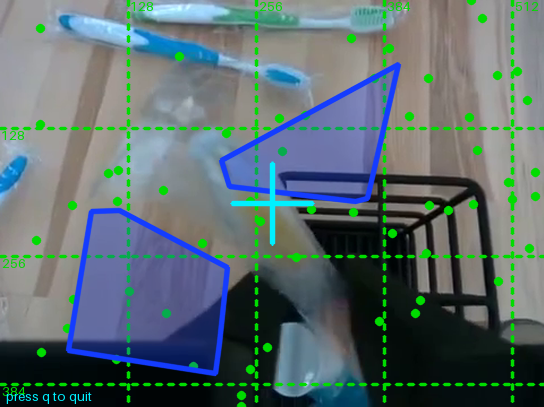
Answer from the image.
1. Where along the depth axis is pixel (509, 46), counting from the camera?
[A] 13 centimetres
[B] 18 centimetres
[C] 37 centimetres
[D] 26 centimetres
[D] 26 centimetres
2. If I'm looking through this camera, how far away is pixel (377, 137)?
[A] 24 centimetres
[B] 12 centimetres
[A] 24 centimetres
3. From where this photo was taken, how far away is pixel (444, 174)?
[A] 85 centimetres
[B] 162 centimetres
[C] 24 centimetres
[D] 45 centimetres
[C] 24 centimetres
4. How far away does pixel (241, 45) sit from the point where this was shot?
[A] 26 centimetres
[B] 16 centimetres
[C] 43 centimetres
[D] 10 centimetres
[A] 26 centimetres
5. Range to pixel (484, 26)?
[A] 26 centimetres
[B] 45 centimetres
[A] 26 centimetres
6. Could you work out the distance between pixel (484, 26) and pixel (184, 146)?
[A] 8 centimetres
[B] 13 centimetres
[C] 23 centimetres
[C] 23 centimetres
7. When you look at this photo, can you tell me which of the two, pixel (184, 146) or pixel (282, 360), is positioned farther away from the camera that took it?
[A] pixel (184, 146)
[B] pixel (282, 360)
[A] pixel (184, 146)
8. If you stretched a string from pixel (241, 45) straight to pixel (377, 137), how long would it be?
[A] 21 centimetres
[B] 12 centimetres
[B] 12 centimetres
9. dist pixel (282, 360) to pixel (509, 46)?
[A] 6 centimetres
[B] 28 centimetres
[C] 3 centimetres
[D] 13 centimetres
[B] 28 centimetres
